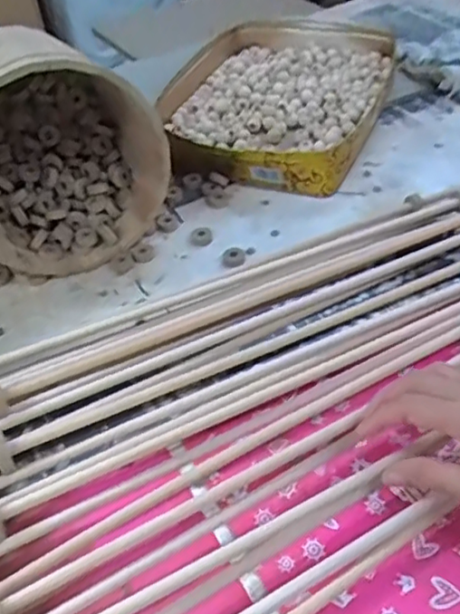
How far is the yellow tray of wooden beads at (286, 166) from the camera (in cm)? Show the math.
Edge pixels: (155, 102), (385, 100)
True span: about 33.9 cm
Span in the image = sqrt((385 - 155)^2 + (102 - 100)^2) = 230 px
Focal length: about 620 px
Depth = focal length * true span / span in the image = 620 * 33.9 / 230 = 91.4 cm
